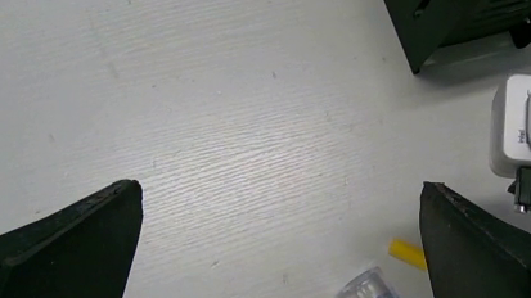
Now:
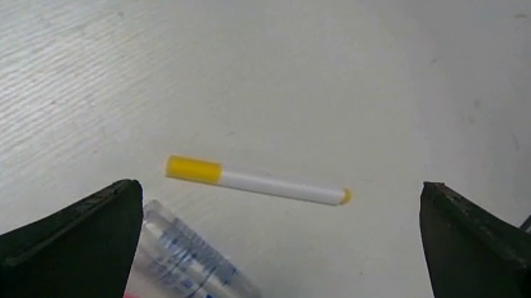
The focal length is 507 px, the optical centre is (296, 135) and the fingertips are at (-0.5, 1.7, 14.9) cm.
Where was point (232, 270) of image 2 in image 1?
out of view
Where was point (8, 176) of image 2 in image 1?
[278, 219]
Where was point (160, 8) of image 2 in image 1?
[409, 123]
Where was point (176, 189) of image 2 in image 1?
[395, 266]
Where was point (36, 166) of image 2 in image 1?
[298, 217]
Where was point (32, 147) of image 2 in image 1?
[299, 202]
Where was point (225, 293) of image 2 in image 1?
out of view
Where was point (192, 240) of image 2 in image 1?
out of view
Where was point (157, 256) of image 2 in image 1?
out of view
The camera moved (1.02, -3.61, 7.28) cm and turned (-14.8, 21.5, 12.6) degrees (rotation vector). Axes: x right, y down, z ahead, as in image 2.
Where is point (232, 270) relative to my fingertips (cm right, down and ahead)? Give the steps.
In image 1: out of view, so can't triangulate
Estimated depth ≈ 28.3 cm
Right of the camera = (x - centre x) · depth / focal length = (232 - 296) · 28.3 / 507 = -3.6 cm
Down from the camera = (y - centre y) · depth / focal length = (270 - 135) · 28.3 / 507 = 7.5 cm
From the fingertips = (right, down, depth) - fingertips = (-3.6, 7.5, 28.3) - (-0.5, 1.7, 14.9) = (-3.1, 5.8, 13.4) cm
If I closed now, would that point be between the fingertips? no
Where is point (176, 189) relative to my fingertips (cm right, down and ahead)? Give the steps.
In image 1: (395, 266)
Lens distortion: small
Corrected for the turn = (395, 266) rotated by (14.8, -21.5, -12.6) degrees = (214, 128)
Disparity in y = 128 - 189 = -61 px
Pixels from centre = 128 - 135 = -7 px
Depth = (focal length · move down - pixels from centre · move ahead) / disparity = (507 · (-3.61) - (-7) · 7.28) / (-61) = (-1830.27 - (-50.96)) / (-61) = -1779.31 / (-61) = 29.2 cm
Right of the camera = (x - centre x) · depth / focal length = (176 - 296) · 29.2 / 507 = -6.9 cm
Down from the camera = (y - centre y) · depth / focal length = (189 - 135) · 29.2 / 507 = 3.1 cm
From the fingertips = (right, down, depth) - fingertips = (-6.9, 3.1, 29.2) - (-0.5, 1.7, 14.9) = (-6.4, 1.4, 14.3) cm
If I closed now, would that point be between the fingertips? no
